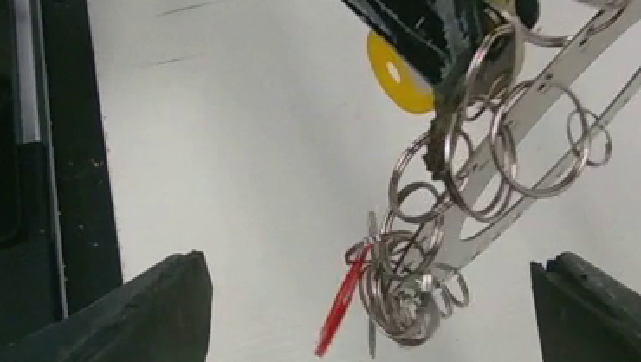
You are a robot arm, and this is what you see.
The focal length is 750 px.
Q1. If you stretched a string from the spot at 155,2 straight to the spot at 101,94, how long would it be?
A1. Approximately 77 millimetres

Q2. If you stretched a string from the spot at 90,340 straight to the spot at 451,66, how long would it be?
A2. Approximately 74 millimetres

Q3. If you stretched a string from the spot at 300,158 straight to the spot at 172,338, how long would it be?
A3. Approximately 306 millimetres

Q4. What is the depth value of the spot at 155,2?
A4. Approximately 497 millimetres

